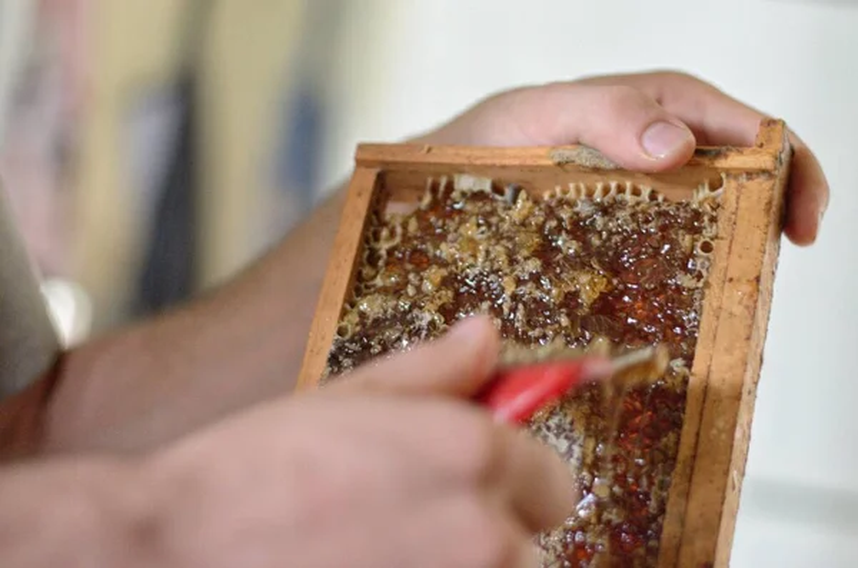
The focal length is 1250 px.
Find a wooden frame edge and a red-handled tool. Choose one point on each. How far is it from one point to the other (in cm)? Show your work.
Wooden frame edge: pixel (546, 158), depth: about 51.7 cm
Red-handled tool: pixel (562, 379), depth: about 39.0 cm
Gap across the image: about 8.3 cm
Depth gap = 51.7 - 39.0 = 12.7 cm
Distance = sqrt(gap across the image^2 + depth gap^2) = sqrt(8.3^2 + 12.7^2) = 15.2 cm
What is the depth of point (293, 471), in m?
0.348
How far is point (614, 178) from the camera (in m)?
0.518
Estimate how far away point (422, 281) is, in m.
0.527
